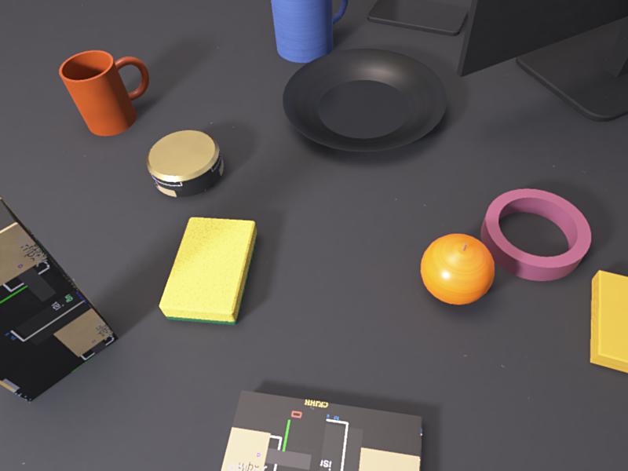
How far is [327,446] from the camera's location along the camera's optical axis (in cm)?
38.3

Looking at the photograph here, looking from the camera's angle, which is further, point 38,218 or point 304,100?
point 304,100

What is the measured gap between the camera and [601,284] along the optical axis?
45.0 centimetres

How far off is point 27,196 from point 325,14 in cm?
45.5

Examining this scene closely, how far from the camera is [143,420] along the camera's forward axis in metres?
0.42

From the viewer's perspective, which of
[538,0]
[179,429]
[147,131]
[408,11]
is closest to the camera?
[179,429]

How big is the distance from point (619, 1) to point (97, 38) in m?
0.75

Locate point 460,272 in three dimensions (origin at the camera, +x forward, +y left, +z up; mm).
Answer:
(423, -128, -33)

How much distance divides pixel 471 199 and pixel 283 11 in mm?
365

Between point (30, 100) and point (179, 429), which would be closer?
point (179, 429)

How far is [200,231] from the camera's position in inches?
19.86

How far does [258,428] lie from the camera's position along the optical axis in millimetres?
394

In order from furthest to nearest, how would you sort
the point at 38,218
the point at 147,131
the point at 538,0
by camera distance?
the point at 147,131 → the point at 38,218 → the point at 538,0

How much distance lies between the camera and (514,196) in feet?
1.68

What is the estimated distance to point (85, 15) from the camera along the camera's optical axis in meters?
0.84

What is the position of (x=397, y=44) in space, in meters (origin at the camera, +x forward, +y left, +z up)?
(0.735, -0.127, 0.290)

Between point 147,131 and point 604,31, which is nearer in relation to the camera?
point 147,131

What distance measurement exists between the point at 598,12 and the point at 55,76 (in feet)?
2.44

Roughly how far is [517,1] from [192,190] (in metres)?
0.40

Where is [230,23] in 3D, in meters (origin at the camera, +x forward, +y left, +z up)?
(0.795, 0.137, 0.347)

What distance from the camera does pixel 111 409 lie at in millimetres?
423

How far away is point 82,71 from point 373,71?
1.271 feet

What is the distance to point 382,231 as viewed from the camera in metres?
0.52
